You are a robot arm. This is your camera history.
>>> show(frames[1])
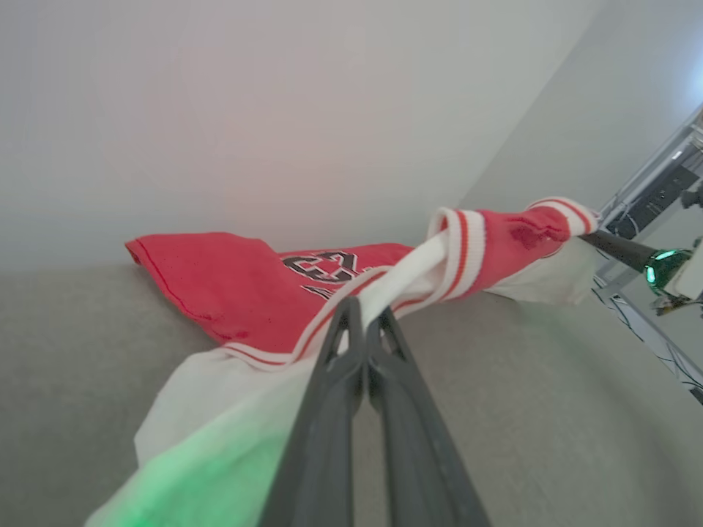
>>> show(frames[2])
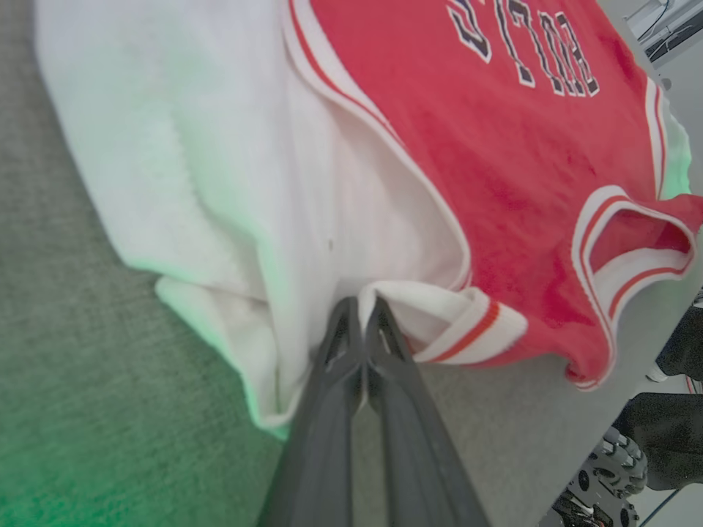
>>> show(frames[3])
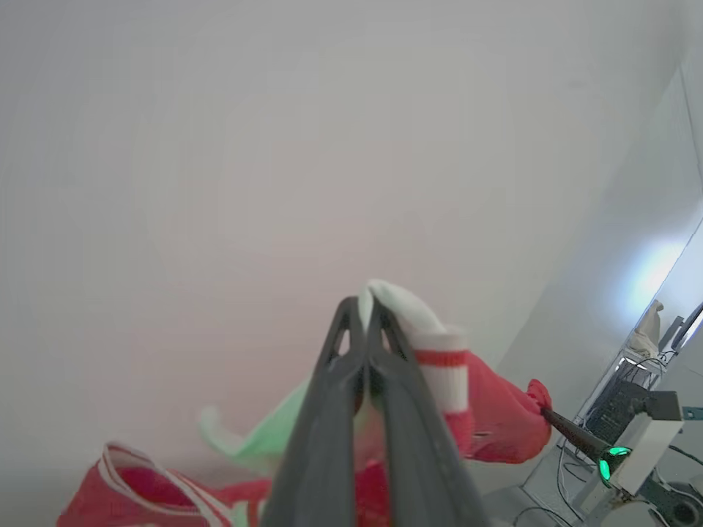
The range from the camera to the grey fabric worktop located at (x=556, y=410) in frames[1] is 37.2 cm.
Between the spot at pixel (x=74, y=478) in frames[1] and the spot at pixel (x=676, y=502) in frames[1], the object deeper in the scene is the spot at pixel (x=676, y=502) in frames[1].
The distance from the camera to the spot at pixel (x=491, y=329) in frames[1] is 44.2 cm.
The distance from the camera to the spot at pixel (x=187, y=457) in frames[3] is 32.6 cm.
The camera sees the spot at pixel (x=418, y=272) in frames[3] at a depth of 40.3 cm.
